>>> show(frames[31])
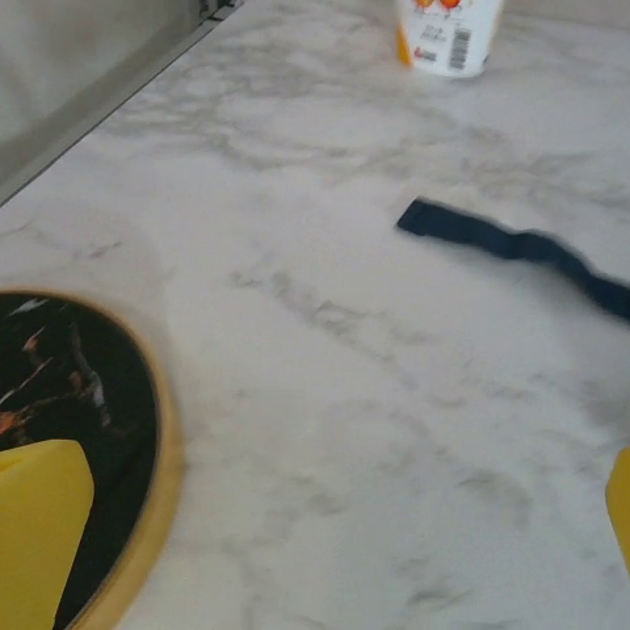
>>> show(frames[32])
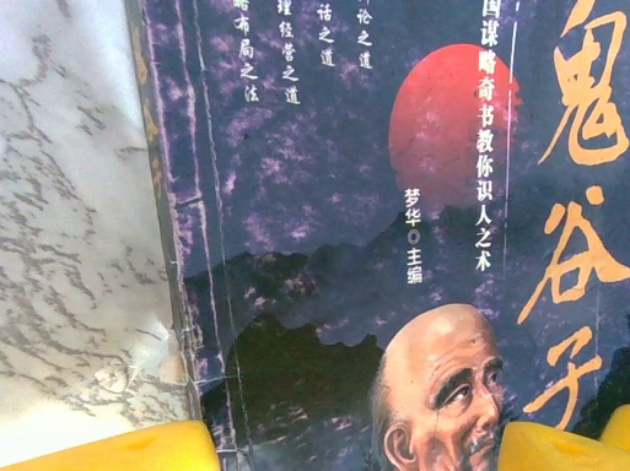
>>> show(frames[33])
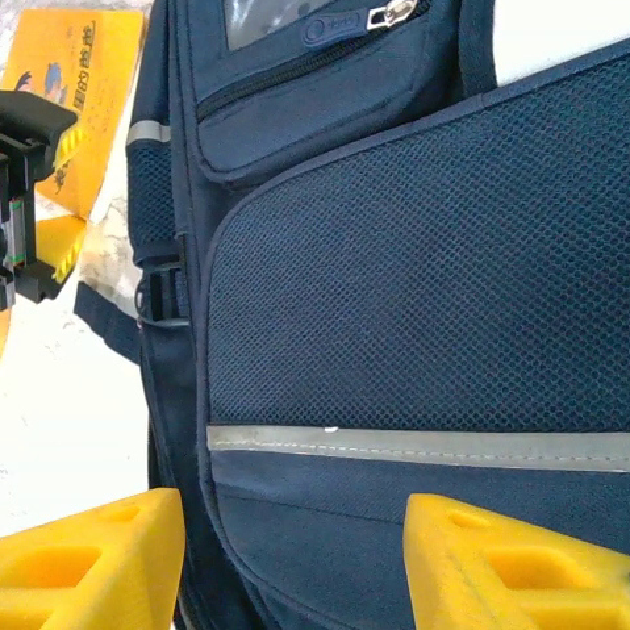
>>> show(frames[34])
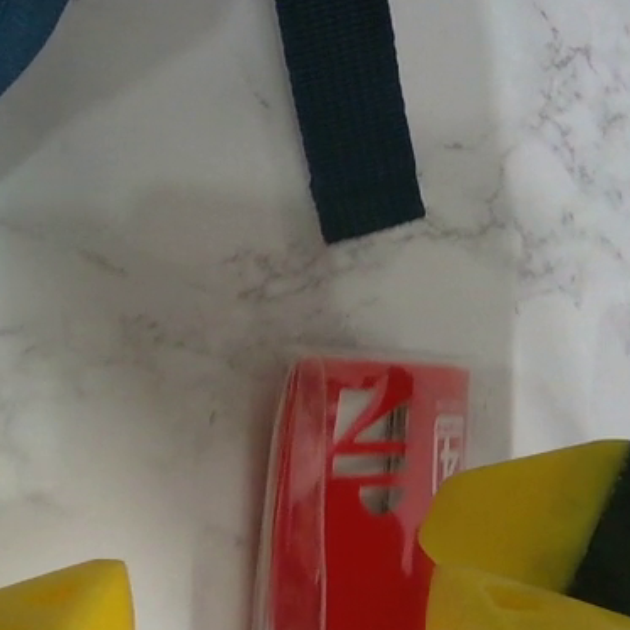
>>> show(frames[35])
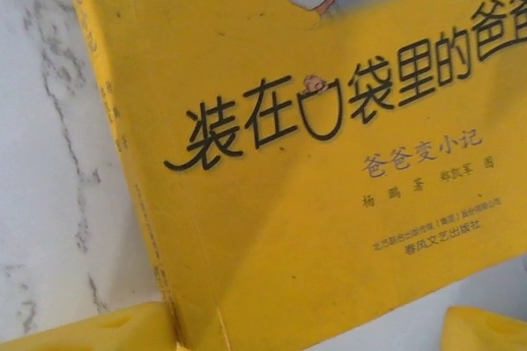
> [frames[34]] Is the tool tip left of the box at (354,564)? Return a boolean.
true
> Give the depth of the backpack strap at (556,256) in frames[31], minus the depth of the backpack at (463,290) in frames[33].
3.3 inches
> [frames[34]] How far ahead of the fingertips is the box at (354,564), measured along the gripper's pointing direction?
around 2.0 inches
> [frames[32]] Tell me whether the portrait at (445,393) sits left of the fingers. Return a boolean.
false
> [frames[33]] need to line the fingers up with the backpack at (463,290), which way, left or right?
right
